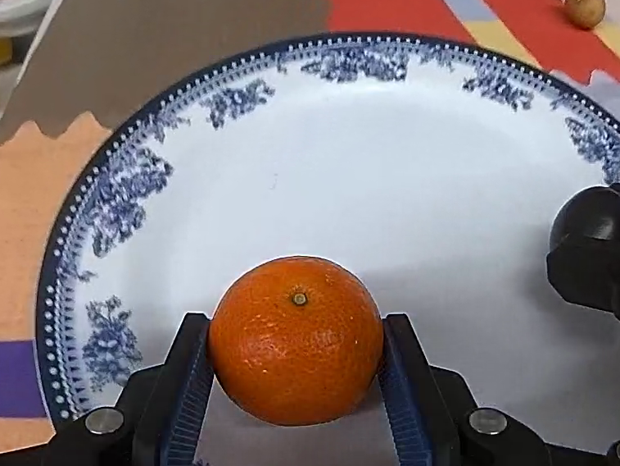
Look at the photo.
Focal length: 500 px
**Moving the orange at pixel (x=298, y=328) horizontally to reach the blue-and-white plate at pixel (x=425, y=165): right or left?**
right

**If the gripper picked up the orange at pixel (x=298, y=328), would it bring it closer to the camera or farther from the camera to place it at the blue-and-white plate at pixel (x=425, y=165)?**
farther

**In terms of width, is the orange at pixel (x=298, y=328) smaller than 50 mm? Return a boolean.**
true

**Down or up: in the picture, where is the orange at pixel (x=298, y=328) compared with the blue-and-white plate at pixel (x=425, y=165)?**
down

